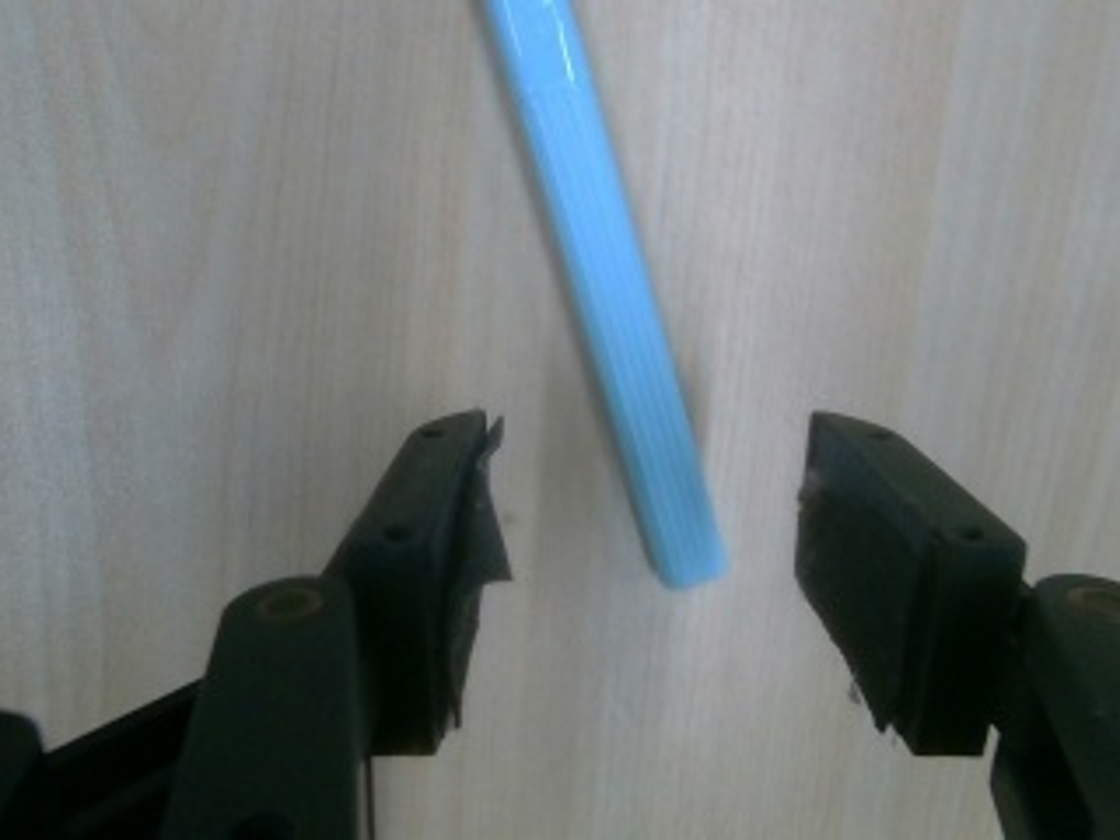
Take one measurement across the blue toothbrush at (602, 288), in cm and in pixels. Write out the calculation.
True span ≈ 1.4 cm
Edge pixels: (572, 298), (649, 275)
Span in the image = √((649 - 572)² + (298 - 275)²) = 80 px
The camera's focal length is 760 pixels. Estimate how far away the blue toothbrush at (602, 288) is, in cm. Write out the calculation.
Depth = focal length × true span / span in the image = 760 × 1.4 / 80 = 13.3 cm
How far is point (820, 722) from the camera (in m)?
0.159
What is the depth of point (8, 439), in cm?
12.8
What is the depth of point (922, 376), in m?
0.144
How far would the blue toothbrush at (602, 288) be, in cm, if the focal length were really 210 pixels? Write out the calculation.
Depth = focal length × true span / span in the image = 210 × 1.4 / 80 = 3.7 cm
